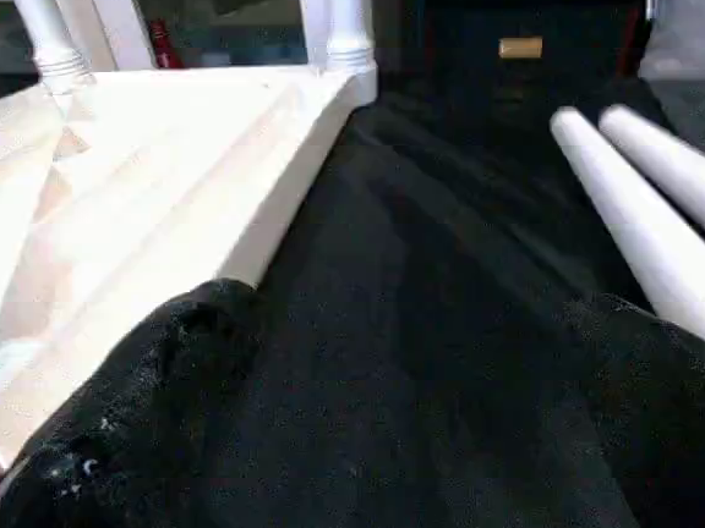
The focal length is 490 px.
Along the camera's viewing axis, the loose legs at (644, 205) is 238 mm out.
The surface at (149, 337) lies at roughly 74 mm from the camera.
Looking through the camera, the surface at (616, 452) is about 78 mm away.
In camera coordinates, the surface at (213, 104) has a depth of 517 mm.
